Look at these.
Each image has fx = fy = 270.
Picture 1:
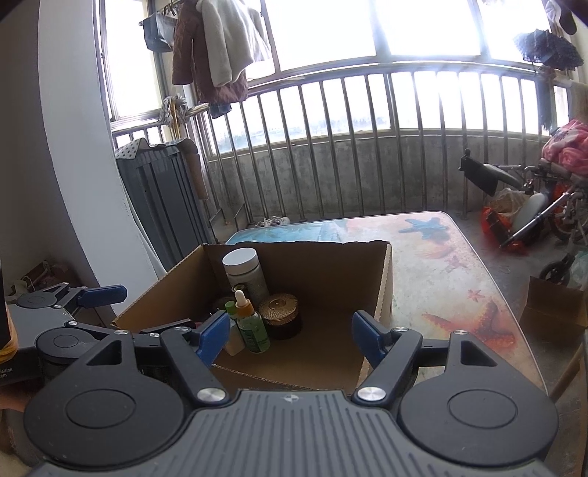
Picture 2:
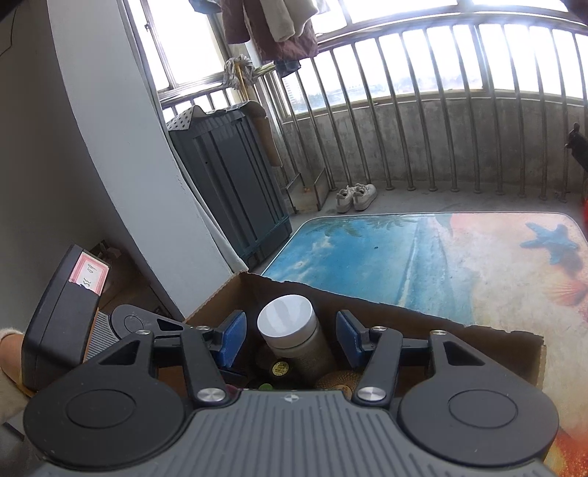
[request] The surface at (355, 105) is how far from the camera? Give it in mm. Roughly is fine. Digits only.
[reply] 1447
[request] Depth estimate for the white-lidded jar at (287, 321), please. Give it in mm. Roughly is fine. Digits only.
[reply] 214
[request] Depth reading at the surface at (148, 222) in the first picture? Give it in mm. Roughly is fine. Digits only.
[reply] 1142
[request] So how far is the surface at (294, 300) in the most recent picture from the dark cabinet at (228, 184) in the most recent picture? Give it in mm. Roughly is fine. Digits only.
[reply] 1030
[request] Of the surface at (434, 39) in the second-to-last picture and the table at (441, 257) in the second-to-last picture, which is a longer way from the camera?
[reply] surface at (434, 39) in the second-to-last picture
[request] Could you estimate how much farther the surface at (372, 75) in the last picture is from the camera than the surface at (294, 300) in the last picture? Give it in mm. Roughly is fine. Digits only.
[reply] 1020
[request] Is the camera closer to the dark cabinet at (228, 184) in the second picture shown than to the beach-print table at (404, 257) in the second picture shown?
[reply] no
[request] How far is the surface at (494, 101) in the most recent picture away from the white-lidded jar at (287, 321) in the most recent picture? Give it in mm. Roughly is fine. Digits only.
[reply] 1489
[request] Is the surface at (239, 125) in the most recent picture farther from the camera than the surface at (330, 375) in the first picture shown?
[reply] yes
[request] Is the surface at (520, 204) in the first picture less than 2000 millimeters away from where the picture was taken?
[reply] yes
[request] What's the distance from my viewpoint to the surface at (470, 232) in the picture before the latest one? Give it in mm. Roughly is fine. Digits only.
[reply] 1330
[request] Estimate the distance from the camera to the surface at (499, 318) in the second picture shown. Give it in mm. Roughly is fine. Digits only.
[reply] 241
